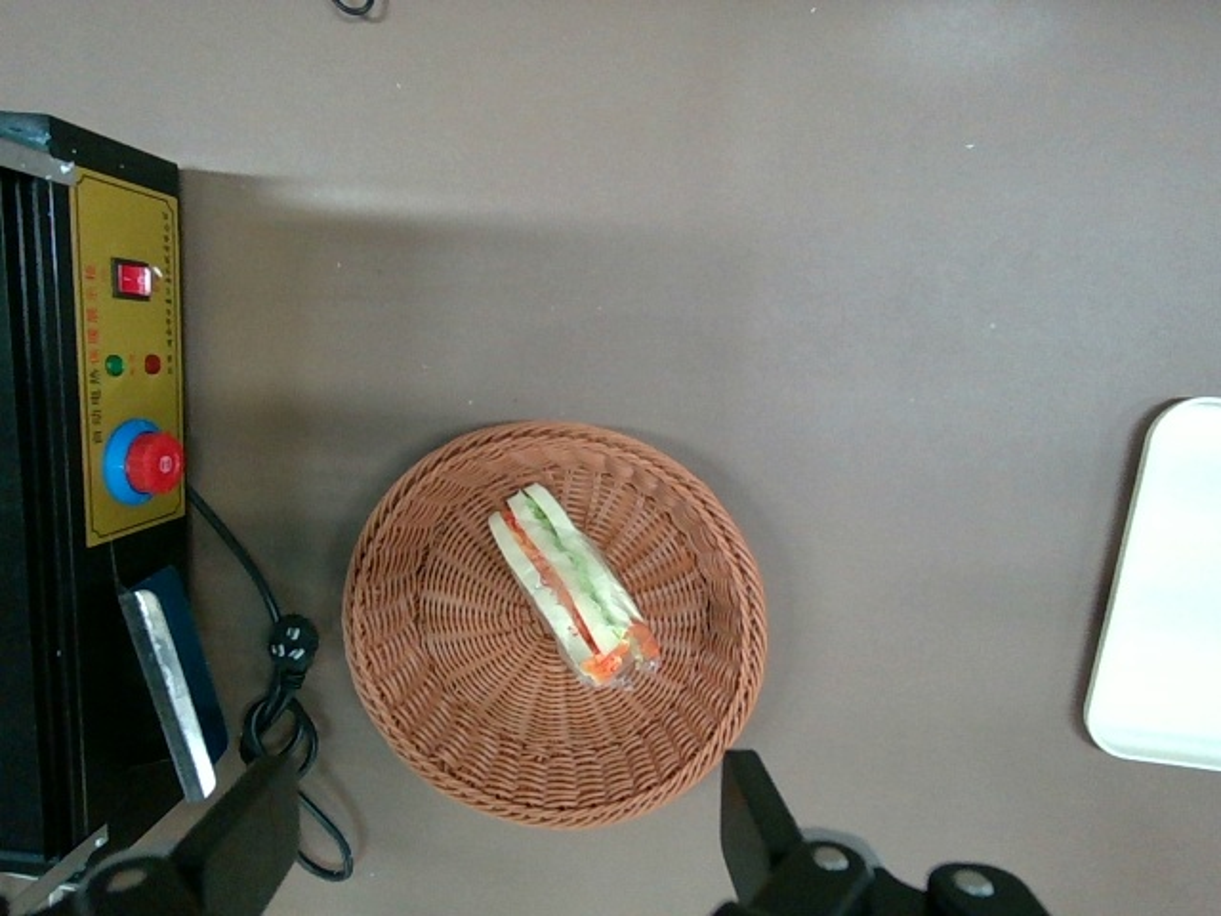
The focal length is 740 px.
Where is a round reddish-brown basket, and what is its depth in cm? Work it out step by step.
Location: (430, 716)
Edge pixels: (344, 624), (765, 624)
Size in pixels = 765 - 344 = 421 px
Physical size ≈ 29.3 cm
Distance = focal length · physical size / size in pixels = 740 · 29.3 / 421 = 51.5 cm
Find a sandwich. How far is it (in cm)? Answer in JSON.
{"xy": [573, 613], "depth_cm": 44.2}
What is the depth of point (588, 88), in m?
0.508
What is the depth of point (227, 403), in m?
0.560
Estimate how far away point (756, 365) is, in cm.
52.6
